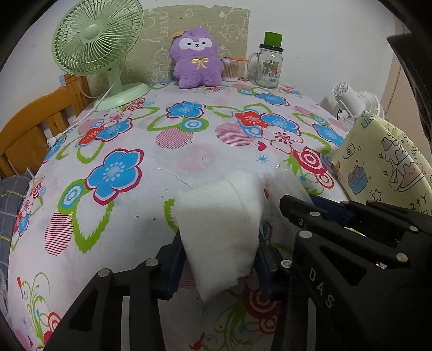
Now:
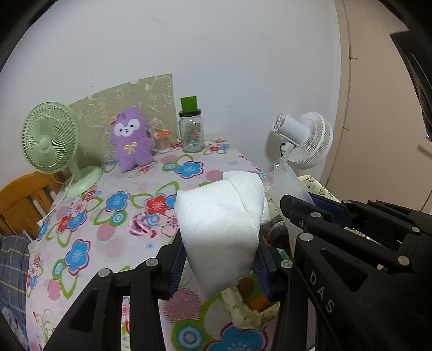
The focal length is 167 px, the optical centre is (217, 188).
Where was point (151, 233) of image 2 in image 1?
[258, 144]
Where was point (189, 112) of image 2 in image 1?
[272, 46]
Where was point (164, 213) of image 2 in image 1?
[266, 128]
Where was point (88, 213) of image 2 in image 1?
[136, 120]
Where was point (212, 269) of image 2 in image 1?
moved
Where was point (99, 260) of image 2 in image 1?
[163, 176]
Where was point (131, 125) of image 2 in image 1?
[203, 42]
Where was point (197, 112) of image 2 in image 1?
[280, 49]
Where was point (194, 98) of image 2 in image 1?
[280, 35]
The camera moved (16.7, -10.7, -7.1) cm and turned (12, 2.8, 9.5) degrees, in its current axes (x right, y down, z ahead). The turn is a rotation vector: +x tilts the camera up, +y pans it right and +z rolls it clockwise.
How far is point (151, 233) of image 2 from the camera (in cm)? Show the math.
Match in image 1: (258, 144)
Lens distortion: too large to triangulate
Depth: about 30.0 cm
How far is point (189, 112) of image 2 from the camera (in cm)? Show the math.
Match in image 1: (272, 46)
Lens distortion: too large to triangulate
Depth: about 48.2 cm
